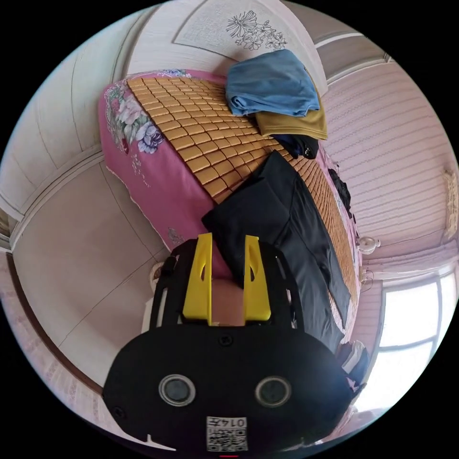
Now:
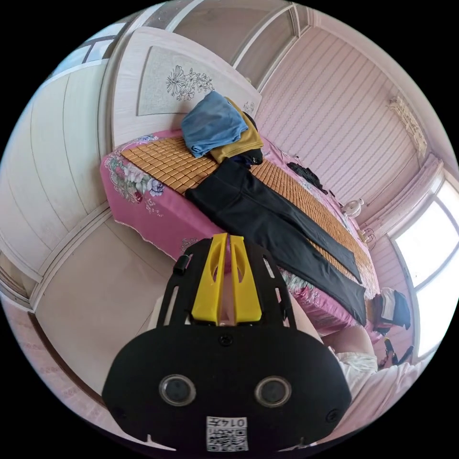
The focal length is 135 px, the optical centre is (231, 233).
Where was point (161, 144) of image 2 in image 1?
[191, 82]
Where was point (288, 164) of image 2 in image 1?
[329, 170]
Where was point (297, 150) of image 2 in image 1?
[340, 159]
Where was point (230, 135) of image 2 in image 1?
[293, 105]
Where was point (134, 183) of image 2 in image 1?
[124, 124]
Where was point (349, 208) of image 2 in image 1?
[363, 243]
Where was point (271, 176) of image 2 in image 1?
[314, 178]
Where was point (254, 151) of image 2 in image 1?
[311, 140]
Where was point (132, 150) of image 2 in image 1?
[144, 80]
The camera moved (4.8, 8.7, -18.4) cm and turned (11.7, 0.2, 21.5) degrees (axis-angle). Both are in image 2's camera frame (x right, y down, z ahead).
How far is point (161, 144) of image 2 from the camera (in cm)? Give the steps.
In image 1: (191, 82)
Lens distortion: too large to triangulate
Depth ~ 54.5 cm
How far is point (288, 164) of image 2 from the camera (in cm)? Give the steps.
In image 1: (329, 170)
Lens distortion: too large to triangulate
Depth ~ 135.0 cm
